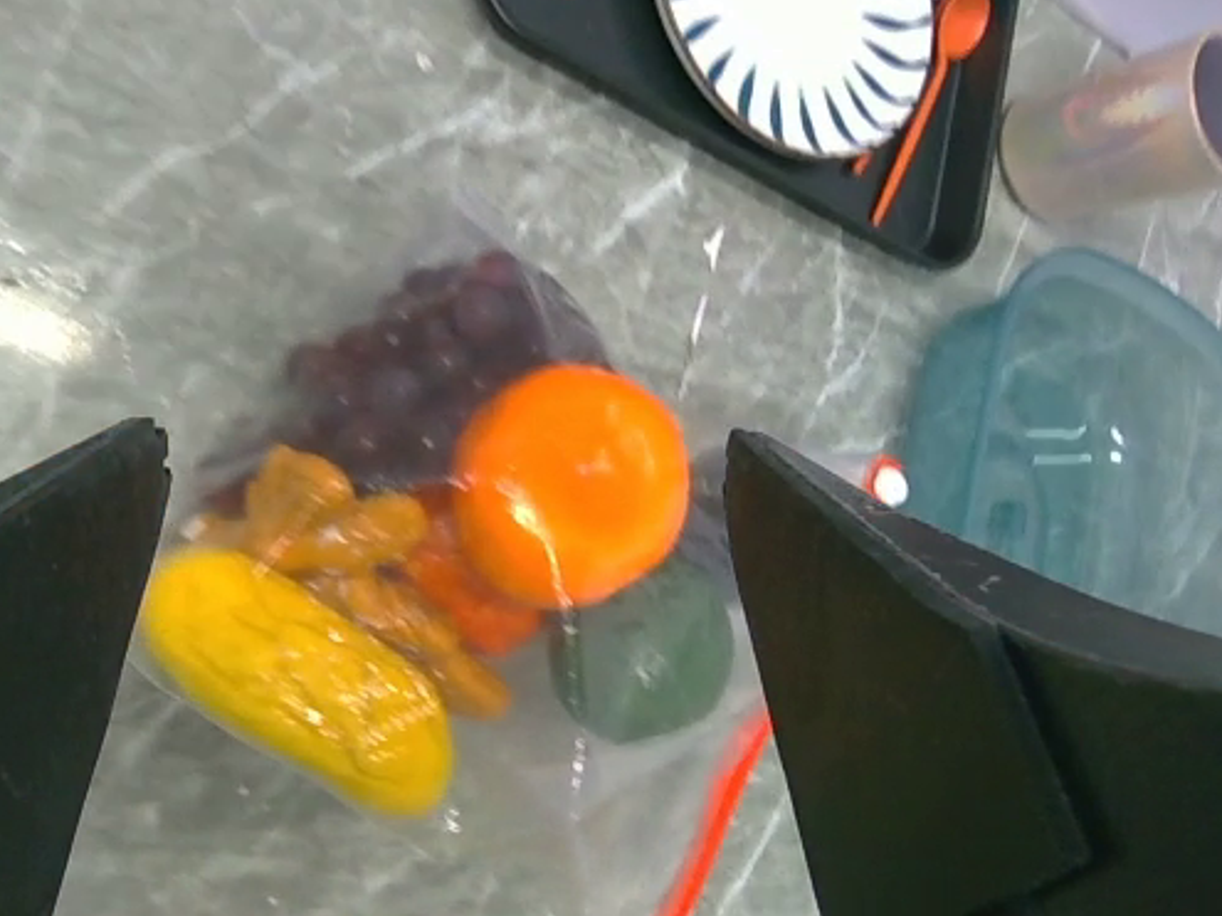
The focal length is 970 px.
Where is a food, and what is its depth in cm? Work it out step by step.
Location: (248, 645)
Opposite edges: (260, 741), (342, 618)
Apparent size = sqrt((342 - 260)**2 + (741 - 618)**2) = 148 px
Real size ~ 4.5 cm
Distance = focal length * real size / apparent size = 970 * 4.5 / 148 = 29.5 cm
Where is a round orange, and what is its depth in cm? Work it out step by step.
Location: (571, 467)
Opposite edges: (571, 366), (571, 603)
Apparent size = 603 - 366 = 237 px
Real size ~ 7.8 cm
Distance = focal length * real size / apparent size = 970 * 7.8 / 237 = 31.9 cm
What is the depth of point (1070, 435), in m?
0.615
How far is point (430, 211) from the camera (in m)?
0.430
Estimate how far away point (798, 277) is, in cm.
52.4
